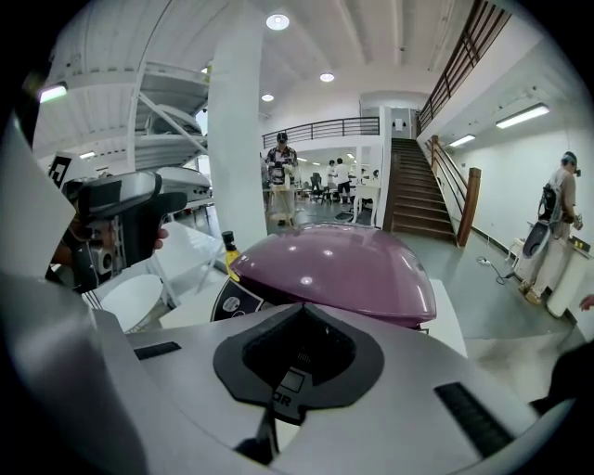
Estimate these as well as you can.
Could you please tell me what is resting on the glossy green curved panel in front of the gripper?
The curved panel is purple, not green.
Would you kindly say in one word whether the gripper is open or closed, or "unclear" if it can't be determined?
Unclear
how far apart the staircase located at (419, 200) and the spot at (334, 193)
3.29 m
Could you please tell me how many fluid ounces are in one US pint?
16 US fluid ounces.
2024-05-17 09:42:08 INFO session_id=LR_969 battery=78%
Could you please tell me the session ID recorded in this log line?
The session ID is LR_969.
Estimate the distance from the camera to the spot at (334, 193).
5.31 m
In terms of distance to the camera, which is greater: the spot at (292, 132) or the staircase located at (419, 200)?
the spot at (292, 132)
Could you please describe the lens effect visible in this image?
Strong fisheye distortion with dark corners.
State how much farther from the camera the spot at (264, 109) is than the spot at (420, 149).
2.39 m
